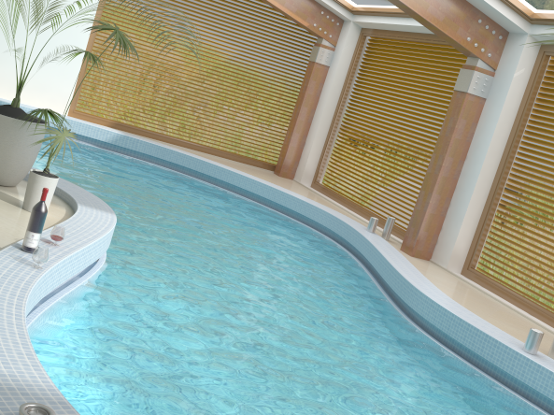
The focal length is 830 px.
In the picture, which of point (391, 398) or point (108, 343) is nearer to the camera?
point (108, 343)

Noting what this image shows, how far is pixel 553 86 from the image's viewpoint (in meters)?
10.4

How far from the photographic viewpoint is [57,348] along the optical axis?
190 inches

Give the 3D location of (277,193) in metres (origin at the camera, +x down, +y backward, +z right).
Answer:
(-0.22, -12.80, 0.00)

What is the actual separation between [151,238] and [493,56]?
199 inches

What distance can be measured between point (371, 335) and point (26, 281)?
359 cm

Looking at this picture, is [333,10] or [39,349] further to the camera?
[333,10]

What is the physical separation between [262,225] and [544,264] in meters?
3.56

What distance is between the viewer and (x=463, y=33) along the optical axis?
10338 millimetres

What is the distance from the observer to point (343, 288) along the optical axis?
29.4 ft

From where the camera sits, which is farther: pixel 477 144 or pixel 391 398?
pixel 477 144

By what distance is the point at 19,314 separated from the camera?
421cm

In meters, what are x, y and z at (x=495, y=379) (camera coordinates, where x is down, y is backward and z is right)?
(1.47, -7.33, 1.87)

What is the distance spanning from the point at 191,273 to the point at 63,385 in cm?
319

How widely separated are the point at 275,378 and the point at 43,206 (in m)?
1.90

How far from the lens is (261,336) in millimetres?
6337

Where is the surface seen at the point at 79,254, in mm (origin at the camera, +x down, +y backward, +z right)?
(337, -5836, -1405)

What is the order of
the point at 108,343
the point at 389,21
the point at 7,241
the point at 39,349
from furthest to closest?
1. the point at 389,21
2. the point at 7,241
3. the point at 108,343
4. the point at 39,349

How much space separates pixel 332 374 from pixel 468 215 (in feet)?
16.6

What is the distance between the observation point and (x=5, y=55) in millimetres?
13529

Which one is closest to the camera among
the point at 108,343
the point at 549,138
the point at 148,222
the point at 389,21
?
the point at 108,343

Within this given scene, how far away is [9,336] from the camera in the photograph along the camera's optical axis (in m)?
3.90

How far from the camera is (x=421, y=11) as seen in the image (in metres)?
10.1
